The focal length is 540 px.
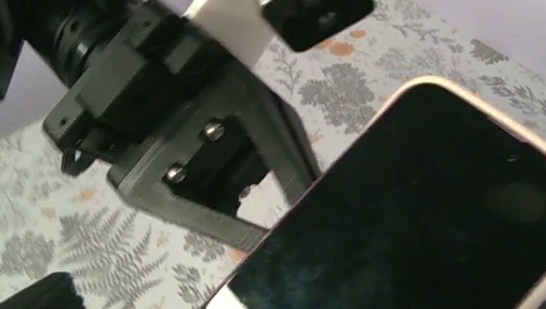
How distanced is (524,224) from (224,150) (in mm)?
108

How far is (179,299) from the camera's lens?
0.512m

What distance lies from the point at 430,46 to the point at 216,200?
1.759 ft

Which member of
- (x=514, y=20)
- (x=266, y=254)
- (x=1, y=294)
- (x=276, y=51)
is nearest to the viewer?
(x=266, y=254)

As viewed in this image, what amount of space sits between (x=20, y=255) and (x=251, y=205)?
0.247 metres

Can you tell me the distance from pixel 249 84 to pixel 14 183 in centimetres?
55.7

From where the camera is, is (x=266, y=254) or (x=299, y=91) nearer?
(x=266, y=254)

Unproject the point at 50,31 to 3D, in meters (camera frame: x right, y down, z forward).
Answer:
(-0.101, -0.056, 0.250)

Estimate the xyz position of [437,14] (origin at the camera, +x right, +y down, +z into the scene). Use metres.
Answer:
(0.230, -0.194, 0.719)

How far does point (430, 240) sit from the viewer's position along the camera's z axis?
15.9 centimetres

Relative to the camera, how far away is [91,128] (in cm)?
19.6

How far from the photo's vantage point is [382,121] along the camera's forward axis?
0.584ft

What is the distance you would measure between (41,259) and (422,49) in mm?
506

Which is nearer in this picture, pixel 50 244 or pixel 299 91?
pixel 50 244

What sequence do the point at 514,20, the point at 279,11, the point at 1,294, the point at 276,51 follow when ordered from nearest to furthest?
the point at 279,11 < the point at 1,294 < the point at 514,20 < the point at 276,51

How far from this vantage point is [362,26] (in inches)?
28.96

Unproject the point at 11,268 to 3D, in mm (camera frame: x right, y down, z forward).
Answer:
(-266, 115, 579)

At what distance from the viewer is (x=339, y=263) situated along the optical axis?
0.169 meters

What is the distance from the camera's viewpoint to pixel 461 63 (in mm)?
645

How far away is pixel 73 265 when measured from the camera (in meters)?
0.565

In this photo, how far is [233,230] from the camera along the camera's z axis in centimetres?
19.4

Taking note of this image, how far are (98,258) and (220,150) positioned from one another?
0.407 metres

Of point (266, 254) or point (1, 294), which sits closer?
point (266, 254)
